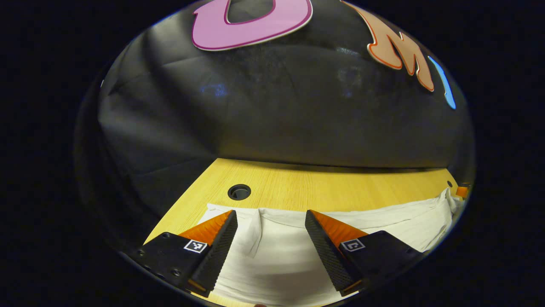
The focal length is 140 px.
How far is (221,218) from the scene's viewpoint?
0.401ft

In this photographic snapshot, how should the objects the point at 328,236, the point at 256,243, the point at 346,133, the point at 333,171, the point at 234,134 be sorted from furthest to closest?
the point at 333,171 > the point at 234,134 > the point at 346,133 > the point at 256,243 > the point at 328,236

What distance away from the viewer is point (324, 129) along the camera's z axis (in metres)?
0.278

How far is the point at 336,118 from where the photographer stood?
0.817 feet

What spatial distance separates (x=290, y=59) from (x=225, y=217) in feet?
0.905

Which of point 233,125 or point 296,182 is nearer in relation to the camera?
point 233,125

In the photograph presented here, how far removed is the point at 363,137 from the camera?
0.267 meters

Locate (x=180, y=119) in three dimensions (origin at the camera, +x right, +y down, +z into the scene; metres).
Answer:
(-0.266, -0.119, 0.319)

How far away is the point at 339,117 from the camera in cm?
24.5

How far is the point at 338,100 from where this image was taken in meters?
0.217

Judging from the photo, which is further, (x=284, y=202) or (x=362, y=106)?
(x=284, y=202)

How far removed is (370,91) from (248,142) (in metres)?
0.319

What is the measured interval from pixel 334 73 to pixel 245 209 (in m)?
0.365

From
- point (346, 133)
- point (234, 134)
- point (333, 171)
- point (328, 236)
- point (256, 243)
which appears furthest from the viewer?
point (333, 171)

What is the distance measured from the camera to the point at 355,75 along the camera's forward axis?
0.166 m

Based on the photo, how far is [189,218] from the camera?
25.7 cm

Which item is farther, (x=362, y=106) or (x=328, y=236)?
(x=362, y=106)

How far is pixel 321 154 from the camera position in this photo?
13.31 inches

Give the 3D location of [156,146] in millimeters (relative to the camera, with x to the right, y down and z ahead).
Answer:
(-402, -35, 347)

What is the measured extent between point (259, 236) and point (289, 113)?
28.6 cm

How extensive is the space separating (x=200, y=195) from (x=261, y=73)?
376mm

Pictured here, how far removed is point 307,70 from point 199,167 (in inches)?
19.90

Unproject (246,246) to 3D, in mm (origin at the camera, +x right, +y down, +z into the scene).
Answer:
(-48, 193, 198)
